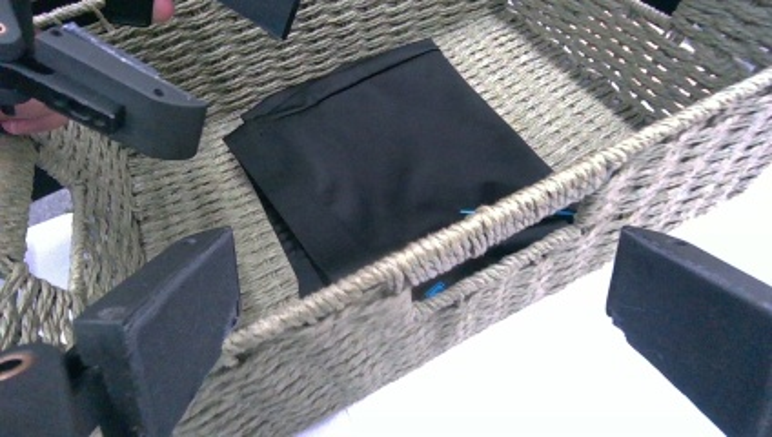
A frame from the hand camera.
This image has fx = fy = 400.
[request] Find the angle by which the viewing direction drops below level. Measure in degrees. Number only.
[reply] 58
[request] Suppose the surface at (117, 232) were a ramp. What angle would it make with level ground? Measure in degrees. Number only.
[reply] 82
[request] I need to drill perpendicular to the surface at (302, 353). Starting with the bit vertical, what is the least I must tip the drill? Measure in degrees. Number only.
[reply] 87
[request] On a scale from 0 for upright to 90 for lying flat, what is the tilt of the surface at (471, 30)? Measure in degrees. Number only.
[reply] 89
